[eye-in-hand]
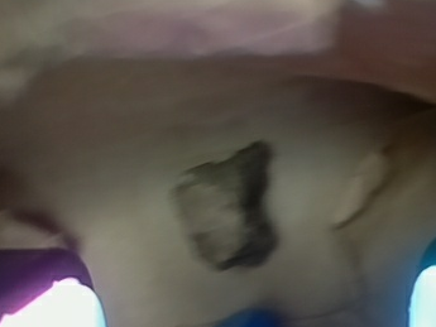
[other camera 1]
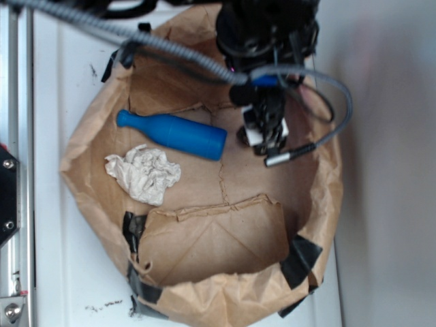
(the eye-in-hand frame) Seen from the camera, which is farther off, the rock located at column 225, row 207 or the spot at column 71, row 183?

spot at column 71, row 183

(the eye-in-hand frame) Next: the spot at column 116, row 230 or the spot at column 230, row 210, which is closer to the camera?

spot at column 230, row 210

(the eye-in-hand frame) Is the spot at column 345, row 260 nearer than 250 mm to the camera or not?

yes

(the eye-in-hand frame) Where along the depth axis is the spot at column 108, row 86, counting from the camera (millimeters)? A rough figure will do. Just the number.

148

